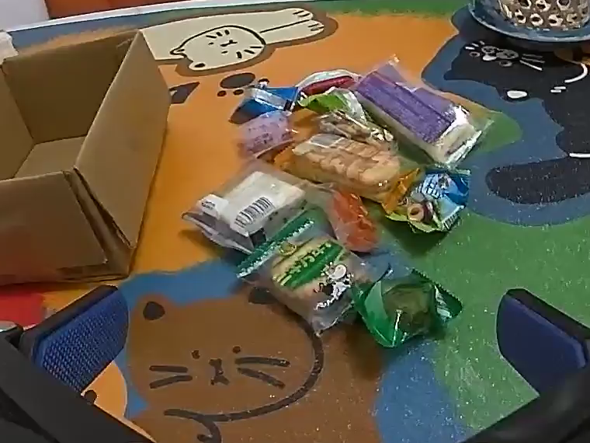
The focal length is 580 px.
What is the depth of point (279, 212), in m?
0.389
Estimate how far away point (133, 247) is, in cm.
38.3
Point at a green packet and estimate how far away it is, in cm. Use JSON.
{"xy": [401, 307], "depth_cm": 29.1}
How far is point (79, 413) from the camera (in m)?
0.062
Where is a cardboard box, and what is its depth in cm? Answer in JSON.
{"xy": [35, 184], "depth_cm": 33.1}
